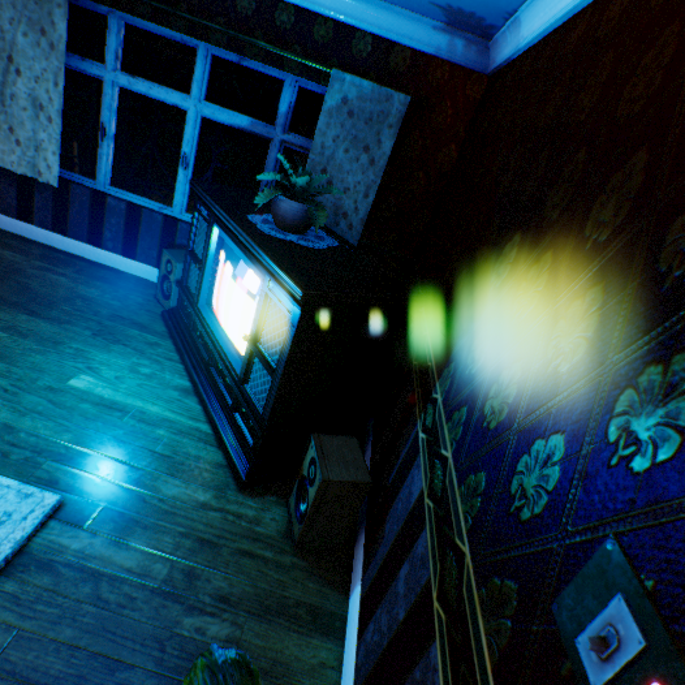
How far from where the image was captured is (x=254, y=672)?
1360 millimetres

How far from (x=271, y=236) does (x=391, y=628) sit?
88.1 inches

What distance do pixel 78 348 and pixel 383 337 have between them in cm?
247

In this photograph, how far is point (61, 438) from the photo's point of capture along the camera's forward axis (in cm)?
262

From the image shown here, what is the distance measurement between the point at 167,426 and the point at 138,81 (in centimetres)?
339

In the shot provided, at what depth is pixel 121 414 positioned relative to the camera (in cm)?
293

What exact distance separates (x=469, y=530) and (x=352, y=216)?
337 cm

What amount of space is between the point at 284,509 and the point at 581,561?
7.07ft

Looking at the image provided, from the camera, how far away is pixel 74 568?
2.04 meters

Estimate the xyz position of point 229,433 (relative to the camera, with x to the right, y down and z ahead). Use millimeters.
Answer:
(-789, 627, 2964)

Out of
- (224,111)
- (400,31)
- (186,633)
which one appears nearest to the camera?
(186,633)

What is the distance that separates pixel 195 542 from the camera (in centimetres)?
233

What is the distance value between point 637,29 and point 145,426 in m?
3.21

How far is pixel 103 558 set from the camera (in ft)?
6.96

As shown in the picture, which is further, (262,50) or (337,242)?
(262,50)

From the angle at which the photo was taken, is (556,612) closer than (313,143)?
Yes

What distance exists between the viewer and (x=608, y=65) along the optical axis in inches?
52.7

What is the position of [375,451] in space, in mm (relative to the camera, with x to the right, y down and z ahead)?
(236, 767, 3010)

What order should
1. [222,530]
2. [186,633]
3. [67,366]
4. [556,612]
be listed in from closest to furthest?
[556,612]
[186,633]
[222,530]
[67,366]

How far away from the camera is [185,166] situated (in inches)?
168

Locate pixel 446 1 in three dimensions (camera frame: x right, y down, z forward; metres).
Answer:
(0.74, -2.44, 2.84)

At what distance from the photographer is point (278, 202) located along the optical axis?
2888mm

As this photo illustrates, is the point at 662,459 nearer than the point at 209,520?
Yes
